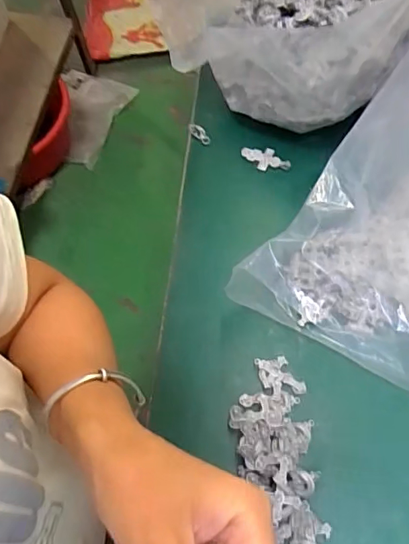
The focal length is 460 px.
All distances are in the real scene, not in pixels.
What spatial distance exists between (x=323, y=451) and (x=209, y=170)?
352mm

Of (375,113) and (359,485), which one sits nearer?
(359,485)

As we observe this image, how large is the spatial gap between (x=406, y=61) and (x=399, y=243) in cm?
17.3

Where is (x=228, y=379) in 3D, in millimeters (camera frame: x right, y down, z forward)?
(25, 100, 417)

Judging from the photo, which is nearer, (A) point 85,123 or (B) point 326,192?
(B) point 326,192

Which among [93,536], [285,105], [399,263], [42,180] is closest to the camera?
[93,536]

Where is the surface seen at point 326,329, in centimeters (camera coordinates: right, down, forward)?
(12.0, 5.6, 43.2)

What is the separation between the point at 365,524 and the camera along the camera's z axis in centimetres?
34.8

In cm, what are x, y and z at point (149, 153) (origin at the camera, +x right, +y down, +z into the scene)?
(-16.2, -36.7, 150.2)

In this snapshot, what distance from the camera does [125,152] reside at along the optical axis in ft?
5.18

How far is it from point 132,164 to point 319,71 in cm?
110.3

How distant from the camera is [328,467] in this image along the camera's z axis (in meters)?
0.37

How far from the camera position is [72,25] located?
1.62 metres

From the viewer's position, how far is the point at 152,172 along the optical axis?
1470mm

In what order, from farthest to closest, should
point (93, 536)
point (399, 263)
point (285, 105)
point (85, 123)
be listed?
point (85, 123)
point (285, 105)
point (399, 263)
point (93, 536)

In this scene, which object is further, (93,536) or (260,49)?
(260,49)

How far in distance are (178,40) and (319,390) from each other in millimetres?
471

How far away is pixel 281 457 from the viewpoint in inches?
13.79

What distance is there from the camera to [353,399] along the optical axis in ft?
1.30

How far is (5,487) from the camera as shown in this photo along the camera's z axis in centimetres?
23.6

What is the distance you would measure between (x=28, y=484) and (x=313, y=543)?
22.3cm

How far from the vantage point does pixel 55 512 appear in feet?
0.93

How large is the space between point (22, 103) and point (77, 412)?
1.40m
